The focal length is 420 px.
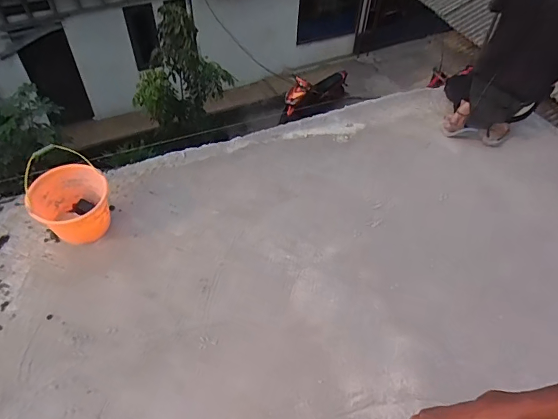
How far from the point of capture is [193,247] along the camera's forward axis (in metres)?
1.71

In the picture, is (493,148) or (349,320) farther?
(493,148)

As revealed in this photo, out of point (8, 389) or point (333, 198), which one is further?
point (333, 198)

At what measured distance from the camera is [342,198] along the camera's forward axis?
1.84 m

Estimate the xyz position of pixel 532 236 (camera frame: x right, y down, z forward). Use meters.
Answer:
(0.996, 0.107, 1.634)

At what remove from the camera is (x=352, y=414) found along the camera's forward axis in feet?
4.29

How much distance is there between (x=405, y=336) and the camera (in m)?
1.47

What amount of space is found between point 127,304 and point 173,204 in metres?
0.51

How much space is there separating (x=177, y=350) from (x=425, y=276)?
96.5 cm

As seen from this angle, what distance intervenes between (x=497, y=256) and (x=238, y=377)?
1.08 metres

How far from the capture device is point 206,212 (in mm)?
1845

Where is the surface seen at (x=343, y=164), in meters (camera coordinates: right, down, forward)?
(0.317, -0.217, 2.035)

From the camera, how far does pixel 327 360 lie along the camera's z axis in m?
1.44

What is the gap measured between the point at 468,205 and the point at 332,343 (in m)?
0.82

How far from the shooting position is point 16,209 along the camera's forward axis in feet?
5.84

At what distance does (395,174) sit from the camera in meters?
1.94

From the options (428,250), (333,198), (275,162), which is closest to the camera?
(428,250)

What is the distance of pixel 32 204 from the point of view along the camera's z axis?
5.263 ft

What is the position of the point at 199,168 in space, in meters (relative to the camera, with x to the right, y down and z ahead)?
(-0.388, -0.202, 2.036)

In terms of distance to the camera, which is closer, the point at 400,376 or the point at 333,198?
the point at 400,376

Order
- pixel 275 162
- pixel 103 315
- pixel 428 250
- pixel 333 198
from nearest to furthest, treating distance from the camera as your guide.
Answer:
pixel 103 315
pixel 428 250
pixel 333 198
pixel 275 162

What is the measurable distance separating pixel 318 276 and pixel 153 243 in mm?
690

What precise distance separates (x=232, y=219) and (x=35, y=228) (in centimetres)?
81.6
